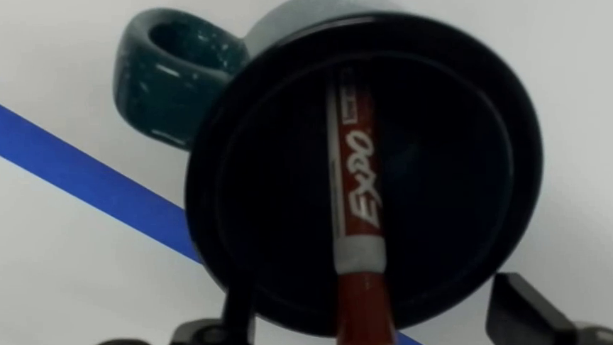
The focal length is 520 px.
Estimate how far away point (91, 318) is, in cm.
28.7
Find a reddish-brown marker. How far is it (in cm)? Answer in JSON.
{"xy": [366, 334], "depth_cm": 15.2}
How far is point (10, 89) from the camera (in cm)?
22.1
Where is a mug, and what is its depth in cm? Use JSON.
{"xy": [218, 93], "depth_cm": 14.1}
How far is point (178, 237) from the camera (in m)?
0.261
